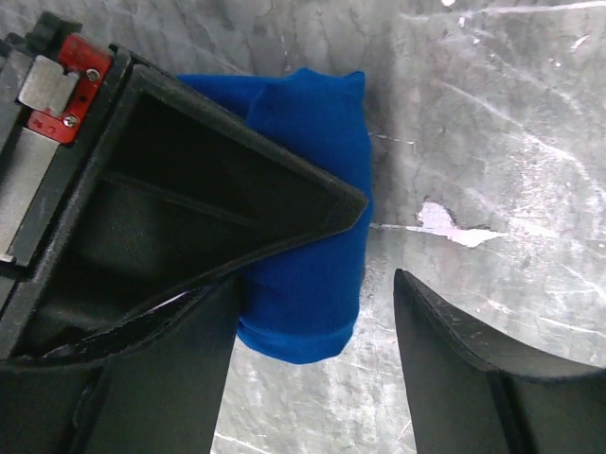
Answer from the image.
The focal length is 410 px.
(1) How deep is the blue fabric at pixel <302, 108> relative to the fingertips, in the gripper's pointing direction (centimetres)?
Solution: 3.0 centimetres along the approach axis.
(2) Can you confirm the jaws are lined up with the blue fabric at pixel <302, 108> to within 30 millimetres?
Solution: Nope
